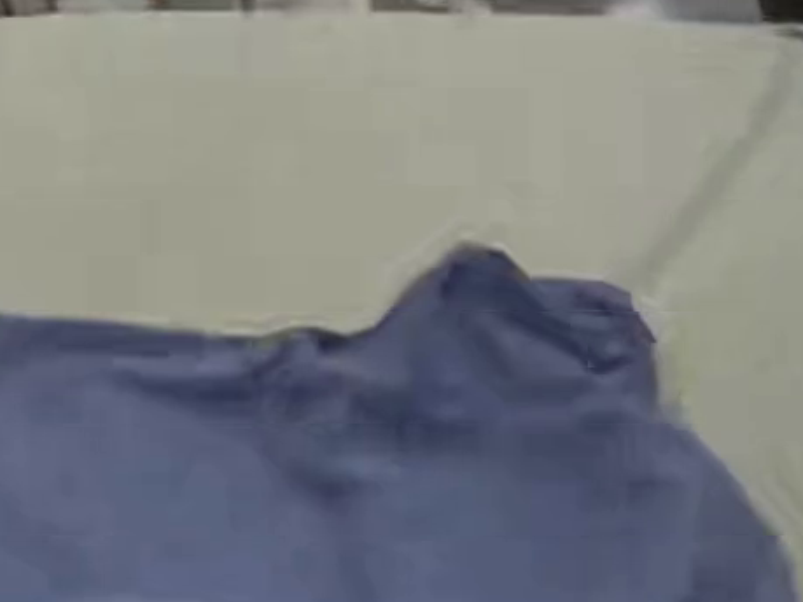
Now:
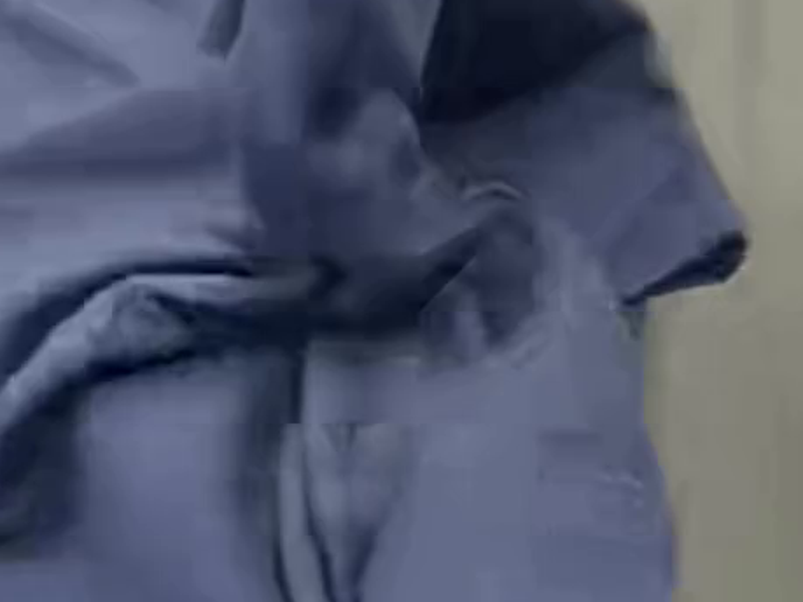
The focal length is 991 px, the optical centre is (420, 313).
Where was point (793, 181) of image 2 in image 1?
out of view
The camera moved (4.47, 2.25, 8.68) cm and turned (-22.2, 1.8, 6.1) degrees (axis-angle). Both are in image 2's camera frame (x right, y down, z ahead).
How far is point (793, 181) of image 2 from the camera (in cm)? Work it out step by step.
Match in image 1: out of view, so can't triangulate
Estimated depth ≈ 23.0 cm
